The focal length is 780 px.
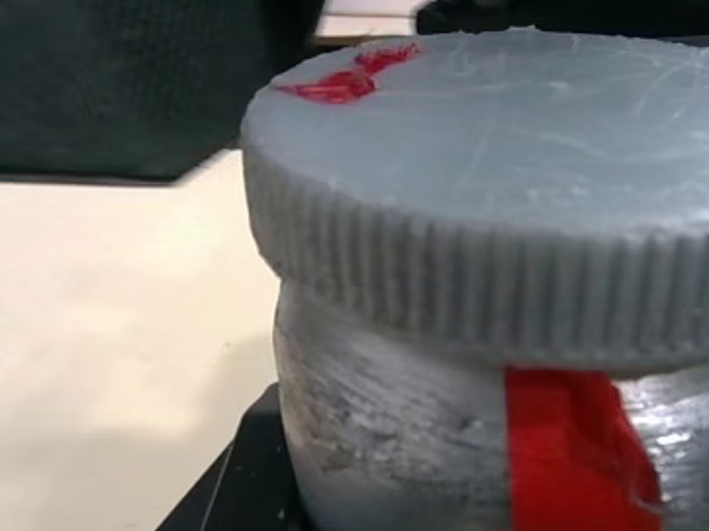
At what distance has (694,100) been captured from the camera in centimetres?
6.4

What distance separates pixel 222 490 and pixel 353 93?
0.036m

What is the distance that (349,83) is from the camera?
6.8 centimetres

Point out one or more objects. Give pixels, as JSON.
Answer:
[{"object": "lid", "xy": [561, 183]}]

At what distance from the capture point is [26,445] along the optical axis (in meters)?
0.331

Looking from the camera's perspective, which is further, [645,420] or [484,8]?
[484,8]

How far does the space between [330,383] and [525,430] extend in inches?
0.60

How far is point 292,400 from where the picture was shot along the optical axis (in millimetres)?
63

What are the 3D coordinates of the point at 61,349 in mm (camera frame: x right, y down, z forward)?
(-144, 43, 399)

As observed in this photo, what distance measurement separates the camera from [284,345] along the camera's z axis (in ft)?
0.206

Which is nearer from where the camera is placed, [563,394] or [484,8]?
[563,394]

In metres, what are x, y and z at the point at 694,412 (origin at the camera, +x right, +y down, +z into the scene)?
(0.024, 0.010, 0.052)

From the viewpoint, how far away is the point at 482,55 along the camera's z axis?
0.074 metres

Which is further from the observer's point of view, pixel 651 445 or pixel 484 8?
pixel 484 8

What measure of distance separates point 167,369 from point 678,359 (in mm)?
347

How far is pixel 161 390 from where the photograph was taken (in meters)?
0.362

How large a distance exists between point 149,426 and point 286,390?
0.291 m

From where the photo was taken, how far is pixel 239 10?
0.086m
